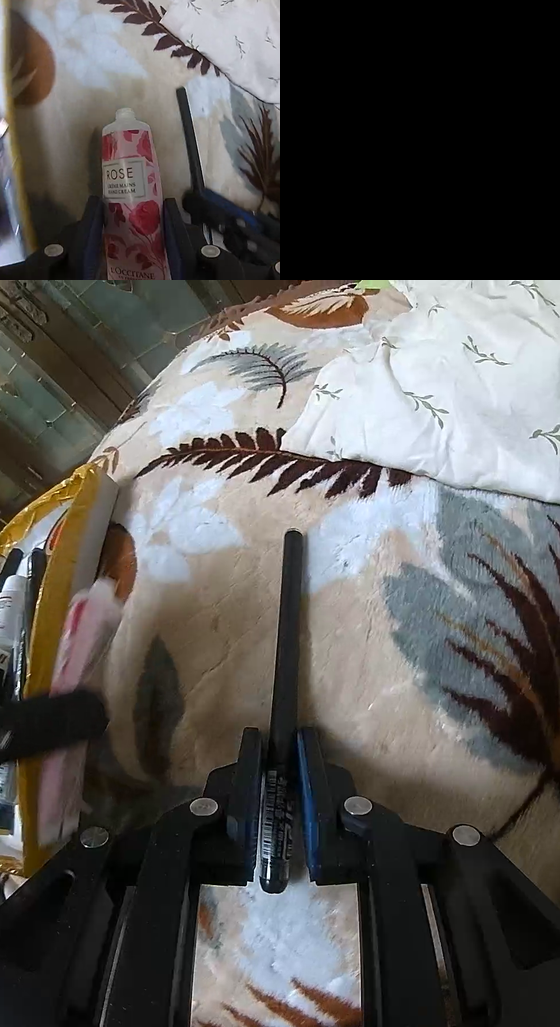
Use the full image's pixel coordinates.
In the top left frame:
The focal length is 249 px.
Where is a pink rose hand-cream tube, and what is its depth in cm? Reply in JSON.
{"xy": [131, 173], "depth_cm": 11.2}
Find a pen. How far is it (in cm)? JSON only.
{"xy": [191, 140], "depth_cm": 19.8}
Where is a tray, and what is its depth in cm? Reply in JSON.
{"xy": [3, 28], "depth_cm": 11.8}
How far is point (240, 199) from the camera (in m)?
0.208
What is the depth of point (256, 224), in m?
0.152
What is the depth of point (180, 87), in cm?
21.0
